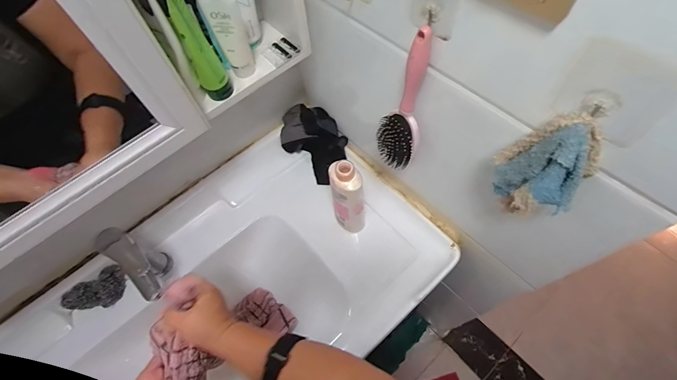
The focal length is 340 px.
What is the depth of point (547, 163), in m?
0.326
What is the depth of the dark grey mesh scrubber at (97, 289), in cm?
63.7
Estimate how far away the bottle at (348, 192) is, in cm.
61.4
